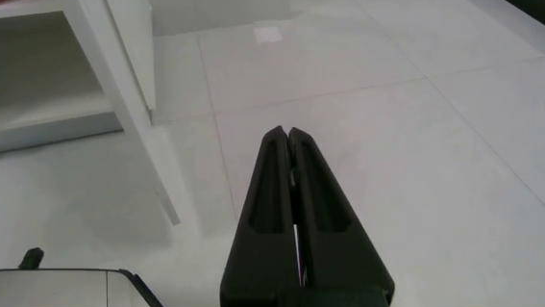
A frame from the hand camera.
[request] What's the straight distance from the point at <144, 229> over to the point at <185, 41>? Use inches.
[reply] I get 29.9 in.
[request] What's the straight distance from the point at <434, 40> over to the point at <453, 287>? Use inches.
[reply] I get 35.9 in.
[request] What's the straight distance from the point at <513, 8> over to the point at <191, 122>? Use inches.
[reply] I get 57.0 in.
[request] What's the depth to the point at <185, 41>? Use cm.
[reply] Approximately 119.3 cm.
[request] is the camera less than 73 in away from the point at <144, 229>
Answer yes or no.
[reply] yes
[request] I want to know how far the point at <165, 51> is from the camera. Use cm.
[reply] I'd estimate 115.6 cm.
